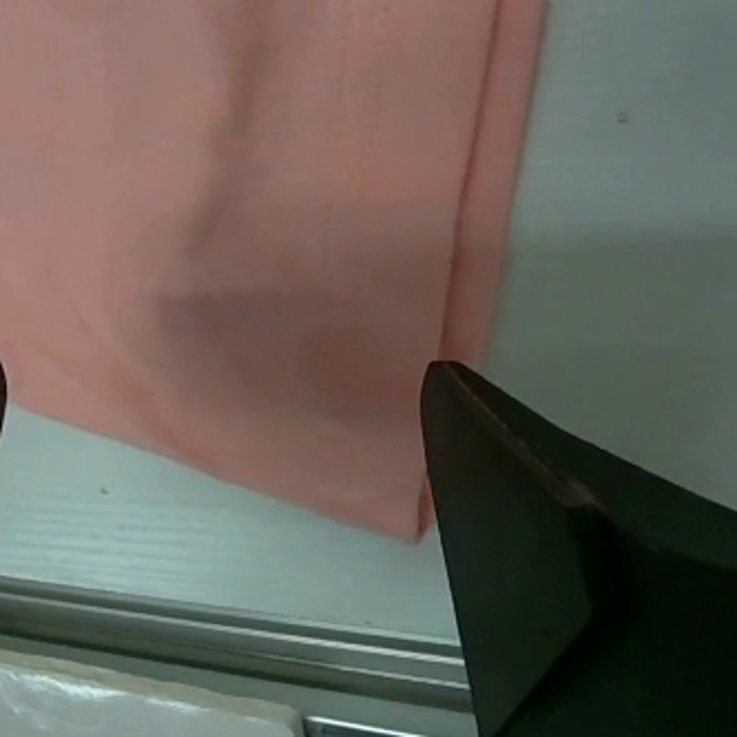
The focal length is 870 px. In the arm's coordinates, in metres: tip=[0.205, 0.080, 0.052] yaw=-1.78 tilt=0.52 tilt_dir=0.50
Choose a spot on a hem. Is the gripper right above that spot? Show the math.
Hem: at (392, 445)
Spot straight below the gripper: (284, 278)
Gap right in the picture ~ 0.026 m
Gap up in the picture ~ -0.040 m
Picture right, in the arm's axes = (cos(yaw), sin(yaw)) = (cos(-1.78), sin(-1.78)) = (-0.208, -0.978)
Picture up, in the arm's axes = (-sin(yaw), cos(yaw)) = (0.978, -0.208)
Move = gap right * picture right + gap up * picture up = 0.026 * (-0.208, -0.978) + (-0.040) * (0.978, -0.208) = (-0.045, -0.017) m
Goal = tip + move = (0.205, 0.080) + (-0.045, -0.017) = (0.160, 0.063) m
Distance to move = sqrt((-0.045)**2 + (-0.017)**2) = 0.048 m
Lined up (within 0.02 m)? 0.048 >= 0.02, so no
